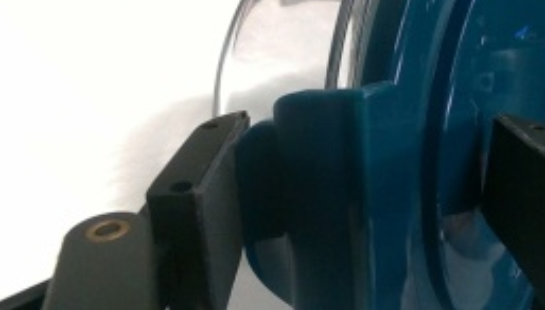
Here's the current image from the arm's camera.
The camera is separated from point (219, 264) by 8.4 centimetres.
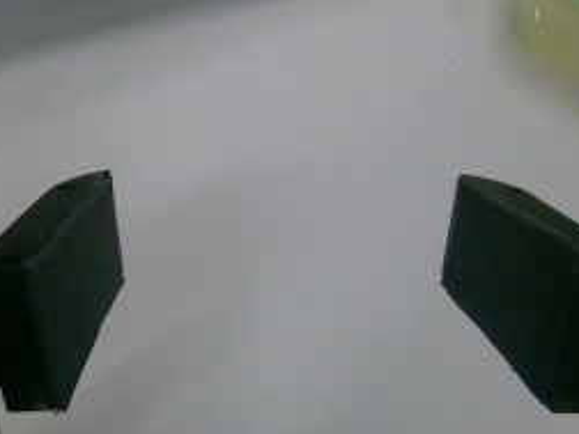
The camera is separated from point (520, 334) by 9.0 centimetres.
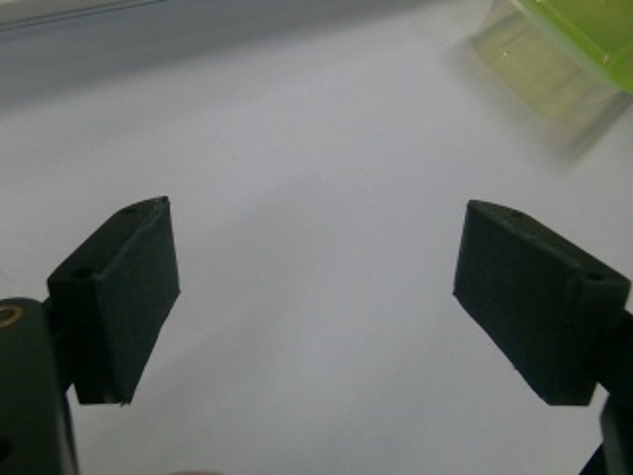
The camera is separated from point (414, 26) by 29.7 centimetres.
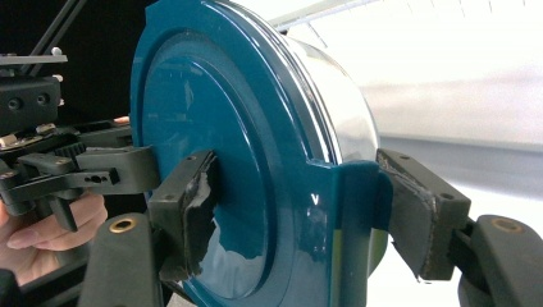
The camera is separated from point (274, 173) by 7.7 centimetres.
